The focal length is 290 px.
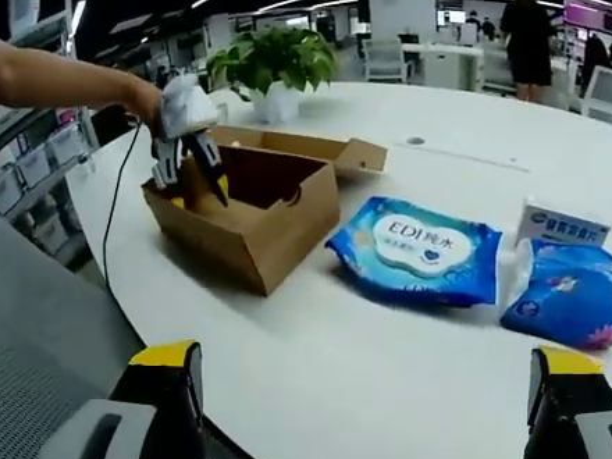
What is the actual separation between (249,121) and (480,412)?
972 mm

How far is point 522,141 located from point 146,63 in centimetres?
662.0

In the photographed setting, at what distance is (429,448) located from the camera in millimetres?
162

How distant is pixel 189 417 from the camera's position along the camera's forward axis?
73 millimetres

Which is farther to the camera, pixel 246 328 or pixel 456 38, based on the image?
pixel 456 38

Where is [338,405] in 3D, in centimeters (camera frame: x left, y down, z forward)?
(-2.0, 14.5, 21.2)

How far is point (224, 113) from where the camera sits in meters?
0.876

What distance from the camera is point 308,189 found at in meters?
0.329

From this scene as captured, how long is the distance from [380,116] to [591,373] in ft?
2.625

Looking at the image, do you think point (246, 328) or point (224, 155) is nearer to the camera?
point (246, 328)

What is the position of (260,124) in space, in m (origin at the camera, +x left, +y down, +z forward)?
(0.149, -0.320, 0.870)

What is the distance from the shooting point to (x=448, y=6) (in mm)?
4302

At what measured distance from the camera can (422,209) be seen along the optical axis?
32.8 cm

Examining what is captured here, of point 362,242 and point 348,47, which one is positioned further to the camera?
point 348,47

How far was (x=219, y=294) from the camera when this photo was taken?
340 millimetres

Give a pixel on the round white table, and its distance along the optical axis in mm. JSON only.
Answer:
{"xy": [462, 411], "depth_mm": 178}

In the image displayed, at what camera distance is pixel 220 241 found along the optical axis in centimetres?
31.5

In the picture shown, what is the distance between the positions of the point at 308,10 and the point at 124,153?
18.974 ft

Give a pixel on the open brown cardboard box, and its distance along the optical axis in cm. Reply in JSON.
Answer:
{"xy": [246, 205], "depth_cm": 48.7}
